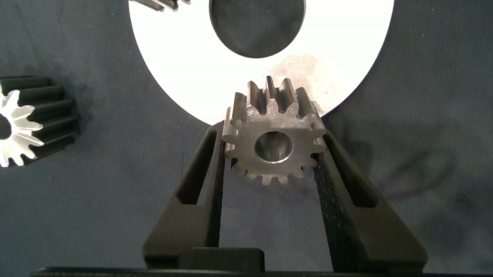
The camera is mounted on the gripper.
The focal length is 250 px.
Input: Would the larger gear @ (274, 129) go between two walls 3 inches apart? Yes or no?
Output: Yes.
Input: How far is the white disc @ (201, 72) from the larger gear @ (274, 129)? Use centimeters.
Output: Approx. 6.8 centimeters.
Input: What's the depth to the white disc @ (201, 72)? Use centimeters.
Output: Approx. 14.4 centimeters.
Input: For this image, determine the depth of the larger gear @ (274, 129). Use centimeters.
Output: Approx. 9.9 centimeters.
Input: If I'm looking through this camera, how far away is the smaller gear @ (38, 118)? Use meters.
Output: Approx. 0.143 meters.
